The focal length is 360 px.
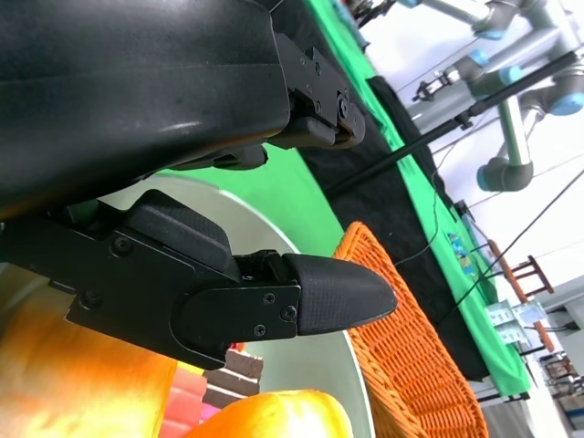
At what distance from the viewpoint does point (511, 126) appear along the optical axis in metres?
1.225

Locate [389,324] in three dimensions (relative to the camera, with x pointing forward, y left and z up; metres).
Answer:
(0.429, -0.110, -0.126)

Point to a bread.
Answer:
(73,374)

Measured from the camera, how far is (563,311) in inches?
53.15

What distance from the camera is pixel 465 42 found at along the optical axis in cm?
152.4

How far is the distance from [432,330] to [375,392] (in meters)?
0.208

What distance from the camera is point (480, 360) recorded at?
89.5 cm

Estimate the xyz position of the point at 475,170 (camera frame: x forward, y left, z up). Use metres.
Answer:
(1.716, -0.862, 0.242)

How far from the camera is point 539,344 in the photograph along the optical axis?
98.2cm

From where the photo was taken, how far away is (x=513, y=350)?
90.7cm

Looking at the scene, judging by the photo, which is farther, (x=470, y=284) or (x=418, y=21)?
(x=418, y=21)

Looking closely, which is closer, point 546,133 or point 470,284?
point 470,284

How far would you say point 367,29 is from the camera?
1.617m

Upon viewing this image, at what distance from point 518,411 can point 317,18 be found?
112.1 cm

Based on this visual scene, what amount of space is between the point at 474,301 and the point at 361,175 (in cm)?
41.9

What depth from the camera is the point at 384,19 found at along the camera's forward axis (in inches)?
62.60

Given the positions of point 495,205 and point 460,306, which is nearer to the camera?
point 460,306

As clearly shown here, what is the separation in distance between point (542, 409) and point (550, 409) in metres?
0.182
